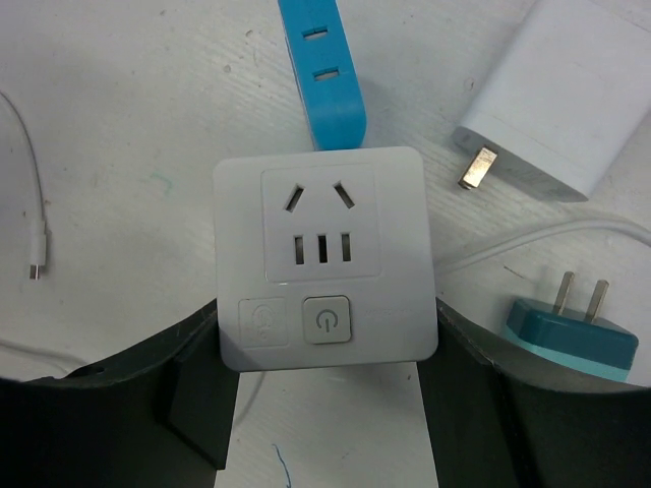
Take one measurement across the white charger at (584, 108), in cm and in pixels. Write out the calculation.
Real size ≈ 5.0 cm
Edge pixels: (503, 56), (629, 137)
Size in the image = √((629 − 503)² + (137 − 56)²) = 150 px
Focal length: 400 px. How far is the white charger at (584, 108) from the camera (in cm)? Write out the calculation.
Depth = focal length × real size / size in the image = 400 × 5.0 / 150 = 13.3 cm
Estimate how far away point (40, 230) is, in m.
0.204
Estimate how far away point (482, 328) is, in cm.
10.2
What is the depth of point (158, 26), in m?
0.186
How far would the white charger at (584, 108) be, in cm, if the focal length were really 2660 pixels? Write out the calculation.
Depth = focal length × real size / size in the image = 2660 × 5.0 / 150 = 88.7 cm
